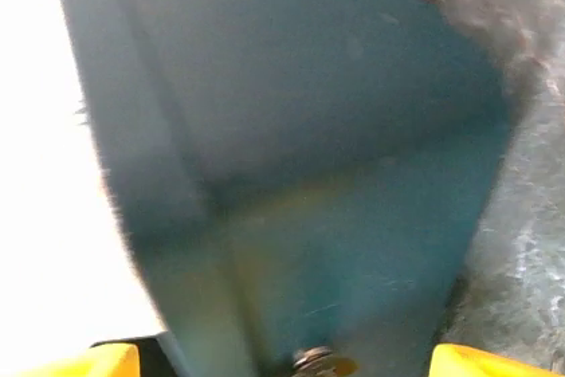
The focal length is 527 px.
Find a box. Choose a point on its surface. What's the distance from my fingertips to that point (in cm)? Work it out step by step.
Where the fingertips would meet: at (286, 368), depth ≈ 9.3 cm
Box: at (293, 123), depth ≈ 8.8 cm
Ahead = object depth - fingertip depth = 8.8 - 9.3 = -0.5 cm
Right of the fingertips ≈ 0.1 cm
Down from the fingertips ≈ -4.3 cm
Total distance = sqrt(ahead^2 + right^2 + down^2) = sqrt((-0.5)^2 + 0.1^2 + (-4.3)^2) = 4.3 cm
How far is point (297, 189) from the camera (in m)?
0.085
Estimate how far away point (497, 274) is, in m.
0.138
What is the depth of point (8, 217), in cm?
74.9
